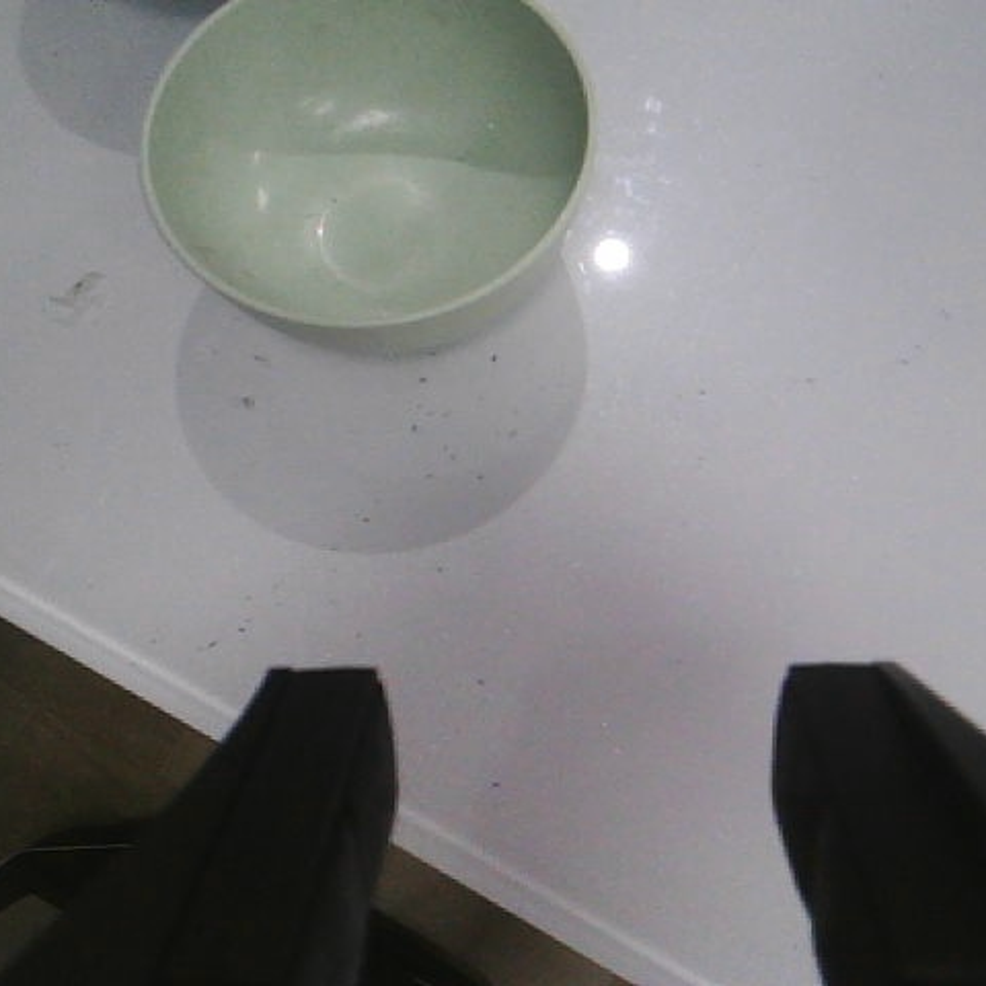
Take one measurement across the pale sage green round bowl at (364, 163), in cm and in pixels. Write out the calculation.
Real span: about 12.6 cm
Edge pixels: (142, 164), (584, 164)
Span in the image = 584 - 142 = 442 px
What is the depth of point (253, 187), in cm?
33.2
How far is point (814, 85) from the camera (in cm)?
37.6
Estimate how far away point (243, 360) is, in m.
0.334
